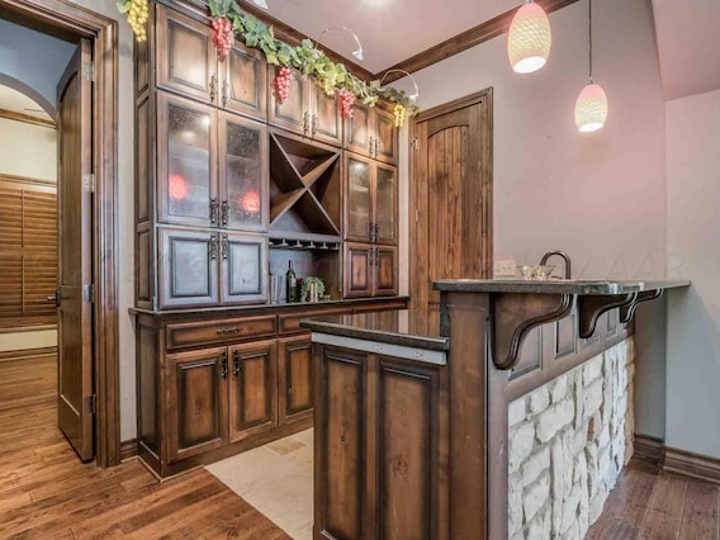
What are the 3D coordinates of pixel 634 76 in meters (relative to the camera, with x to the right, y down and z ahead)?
(1.83, -1.29, 2.57)

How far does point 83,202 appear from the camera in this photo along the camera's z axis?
237cm

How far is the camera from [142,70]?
7.74 ft

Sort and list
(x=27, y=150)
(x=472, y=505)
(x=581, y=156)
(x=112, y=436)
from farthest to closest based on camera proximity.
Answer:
(x=27, y=150), (x=581, y=156), (x=112, y=436), (x=472, y=505)

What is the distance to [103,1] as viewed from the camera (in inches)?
92.5

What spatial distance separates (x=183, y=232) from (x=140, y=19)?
3.90 feet

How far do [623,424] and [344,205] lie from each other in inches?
99.7

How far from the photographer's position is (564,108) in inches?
114

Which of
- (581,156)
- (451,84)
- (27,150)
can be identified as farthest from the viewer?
(27,150)

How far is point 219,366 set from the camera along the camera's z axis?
2393mm

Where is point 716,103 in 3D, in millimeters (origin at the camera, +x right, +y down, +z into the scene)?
(2050, -958, 2213)

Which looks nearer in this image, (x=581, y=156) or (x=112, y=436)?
(x=112, y=436)

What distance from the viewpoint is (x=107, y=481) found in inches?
86.0

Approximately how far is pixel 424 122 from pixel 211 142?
2.19 meters

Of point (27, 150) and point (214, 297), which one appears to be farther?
point (27, 150)

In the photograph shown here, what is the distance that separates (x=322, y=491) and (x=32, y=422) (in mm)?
2849

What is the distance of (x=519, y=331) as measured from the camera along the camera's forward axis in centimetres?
100

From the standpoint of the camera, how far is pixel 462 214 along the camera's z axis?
3527 mm

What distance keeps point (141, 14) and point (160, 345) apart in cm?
185

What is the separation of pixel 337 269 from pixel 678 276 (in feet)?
7.81

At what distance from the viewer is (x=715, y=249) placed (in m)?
2.21

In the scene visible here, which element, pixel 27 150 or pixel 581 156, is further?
pixel 27 150

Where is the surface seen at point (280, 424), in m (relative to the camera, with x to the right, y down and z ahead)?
(-0.56, 1.09, 2.71)
